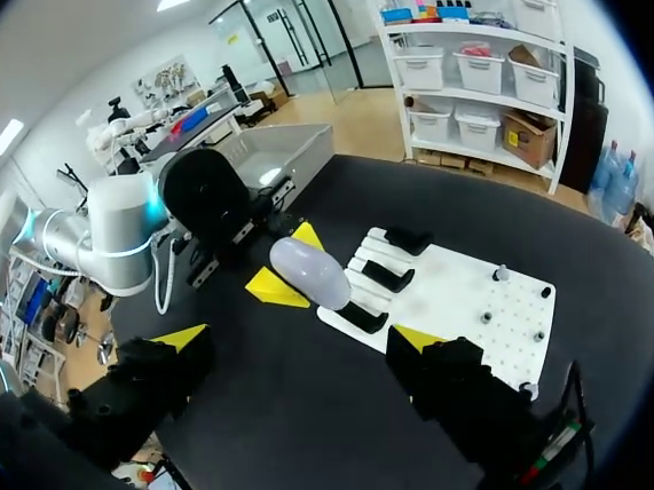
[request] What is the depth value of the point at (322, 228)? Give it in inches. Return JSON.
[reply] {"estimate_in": 16.0}
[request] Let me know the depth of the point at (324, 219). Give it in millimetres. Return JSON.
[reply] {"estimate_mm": 420}
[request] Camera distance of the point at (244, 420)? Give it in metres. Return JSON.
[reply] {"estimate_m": 0.233}
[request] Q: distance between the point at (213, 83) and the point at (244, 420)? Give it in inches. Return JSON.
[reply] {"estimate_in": 199.7}
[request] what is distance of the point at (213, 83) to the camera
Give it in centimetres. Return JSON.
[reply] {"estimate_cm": 348.5}
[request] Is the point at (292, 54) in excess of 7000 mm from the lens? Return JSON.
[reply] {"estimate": false}
